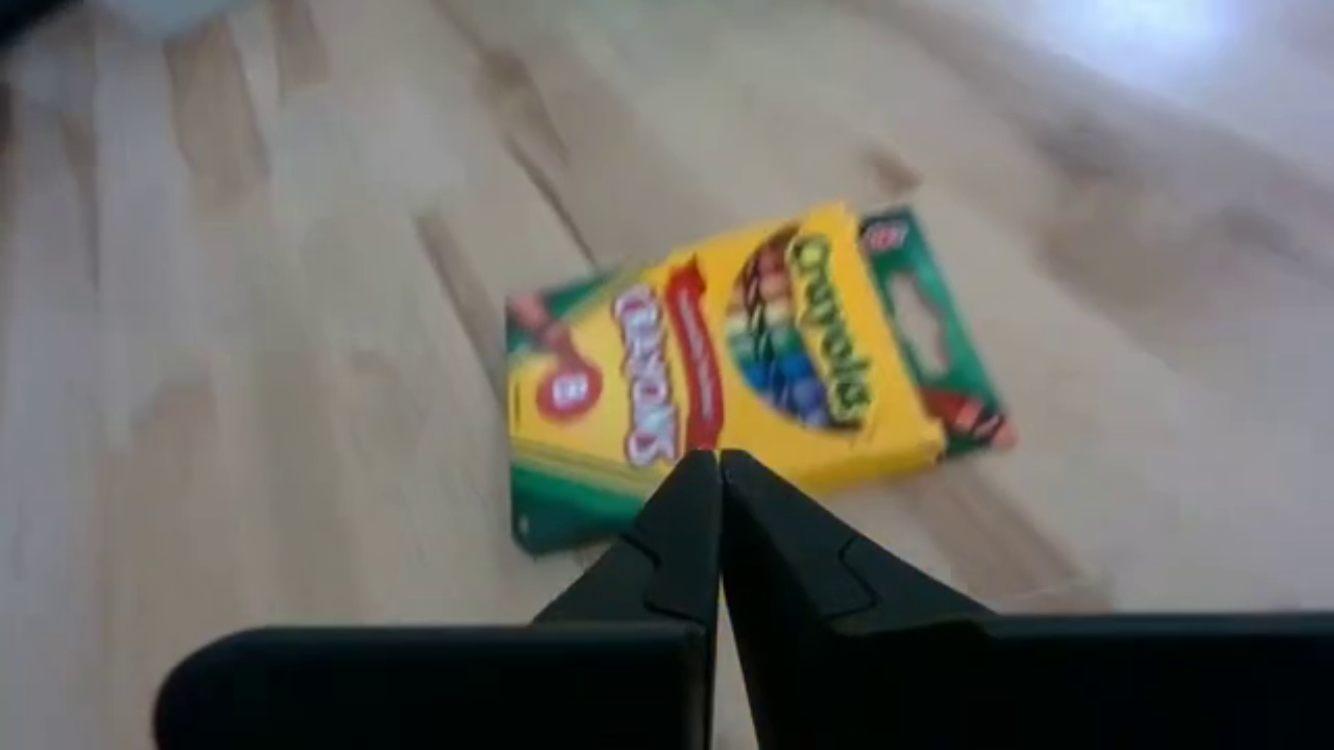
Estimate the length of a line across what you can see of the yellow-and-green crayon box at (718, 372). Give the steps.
Physical span ≈ 11.4 cm
Endpoints: (507, 421), (958, 318)
Span in pixels = √((958 - 507)² + (421 - 318)²) = 463 px
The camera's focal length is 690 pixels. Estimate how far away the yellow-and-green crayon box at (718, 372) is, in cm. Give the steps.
Depth = focal length × physical span / span in pixels = 690 × 11.4 / 463 = 17.0 cm
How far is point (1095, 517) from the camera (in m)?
0.134
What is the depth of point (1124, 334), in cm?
15.0
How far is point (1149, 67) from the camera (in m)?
0.181
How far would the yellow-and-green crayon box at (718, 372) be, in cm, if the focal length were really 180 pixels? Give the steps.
Depth = focal length × physical span / span in pixels = 180 × 11.4 / 463 = 4.4 cm
